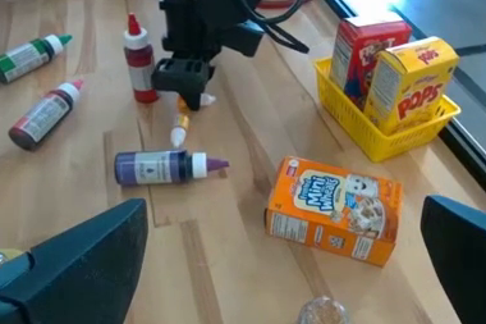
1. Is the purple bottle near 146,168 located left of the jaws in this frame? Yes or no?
Yes
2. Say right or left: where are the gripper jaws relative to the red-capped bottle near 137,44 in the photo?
Right
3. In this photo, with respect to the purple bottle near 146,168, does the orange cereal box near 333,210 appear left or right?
Right
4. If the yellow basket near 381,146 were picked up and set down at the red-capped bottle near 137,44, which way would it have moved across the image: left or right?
Left
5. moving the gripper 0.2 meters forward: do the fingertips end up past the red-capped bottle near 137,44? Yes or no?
No
